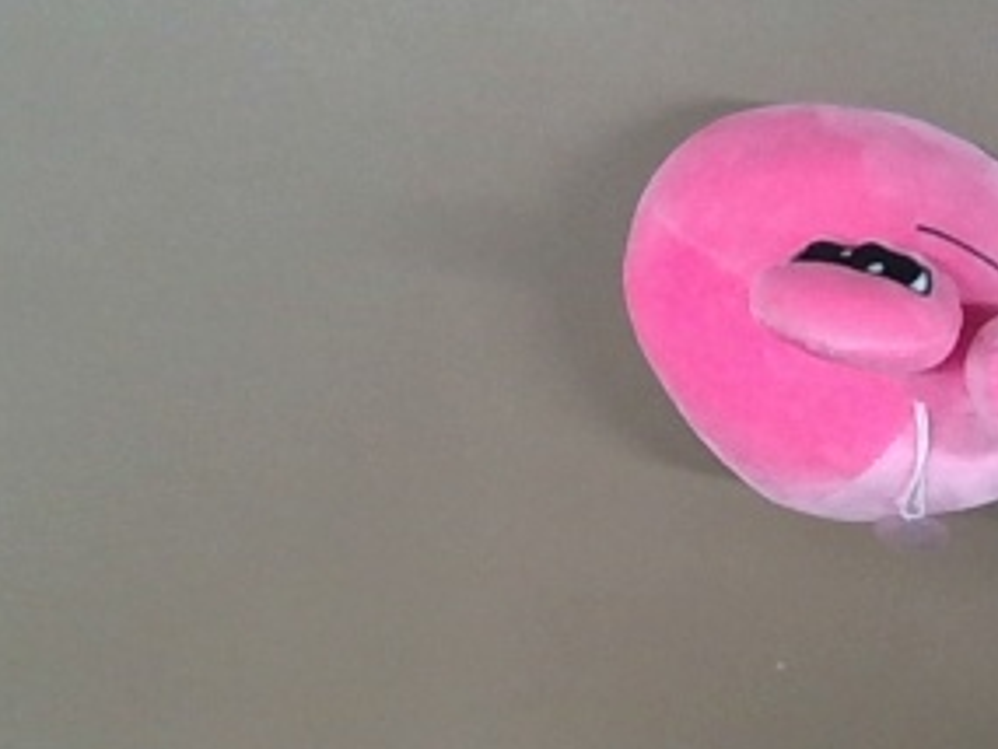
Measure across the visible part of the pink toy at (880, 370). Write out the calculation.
Real size ~ 16.0 cm
Edge pixels: (823, 105), (914, 522)
Size in pixels = sqrt((914 - 823)**2 + (522 - 105)**2) = 427 px
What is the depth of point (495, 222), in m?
0.603
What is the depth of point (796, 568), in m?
0.627
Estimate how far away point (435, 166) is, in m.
0.599
